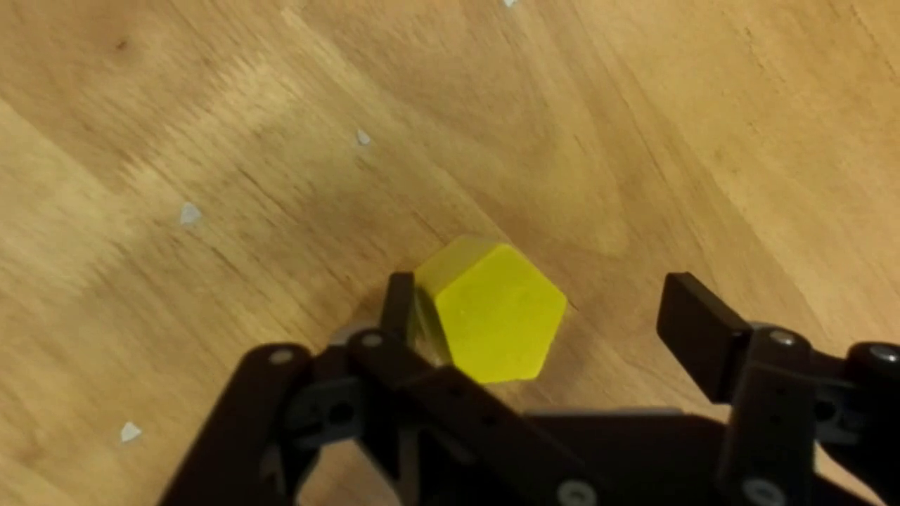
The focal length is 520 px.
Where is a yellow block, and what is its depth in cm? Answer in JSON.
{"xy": [495, 303], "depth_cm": 15.1}
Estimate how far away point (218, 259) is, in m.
0.164
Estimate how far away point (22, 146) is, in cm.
14.8
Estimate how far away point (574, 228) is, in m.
0.196
